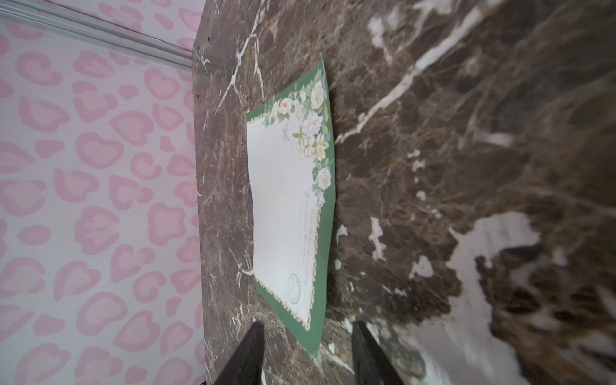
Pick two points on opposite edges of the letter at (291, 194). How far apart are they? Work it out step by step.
Physical size: about 17.3 cm
Edge pixels: (288, 86), (297, 338)
Apparent size = sqrt((297 - 288)^2 + (338 - 86)^2) = 252 px
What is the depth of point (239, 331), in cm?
27.2
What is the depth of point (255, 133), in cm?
21.6
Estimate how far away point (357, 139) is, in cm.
11.8
